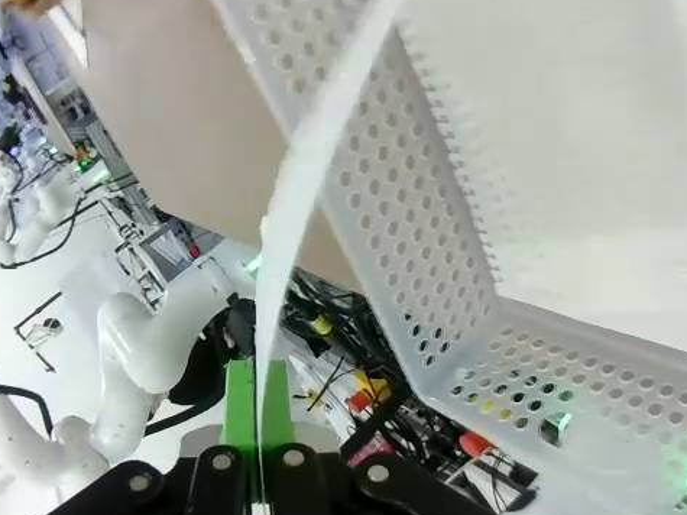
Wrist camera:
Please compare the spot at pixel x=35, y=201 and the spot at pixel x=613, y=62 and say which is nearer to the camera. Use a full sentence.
Comparing the spot at pixel x=35, y=201 with the spot at pixel x=613, y=62, the nearer to the camera is the spot at pixel x=613, y=62.
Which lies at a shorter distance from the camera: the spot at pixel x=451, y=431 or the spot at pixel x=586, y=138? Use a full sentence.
The nearer to the camera, of the spot at pixel x=451, y=431 and the spot at pixel x=586, y=138, is the spot at pixel x=586, y=138.
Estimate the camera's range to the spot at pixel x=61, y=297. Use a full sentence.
Judging by eye, the spot at pixel x=61, y=297 is 2579 mm from the camera.
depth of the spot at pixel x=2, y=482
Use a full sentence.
The spot at pixel x=2, y=482 lies at roughly 3853 mm from the camera.
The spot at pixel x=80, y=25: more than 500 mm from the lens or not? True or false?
true
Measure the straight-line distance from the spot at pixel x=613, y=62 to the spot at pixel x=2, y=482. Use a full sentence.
The segment joining the spot at pixel x=613, y=62 and the spot at pixel x=2, y=482 has a length of 5390 mm.
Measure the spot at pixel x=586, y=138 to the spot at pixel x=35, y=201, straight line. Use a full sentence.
The direct distance between the spot at pixel x=586, y=138 and the spot at pixel x=35, y=201 works out to 2939 mm.
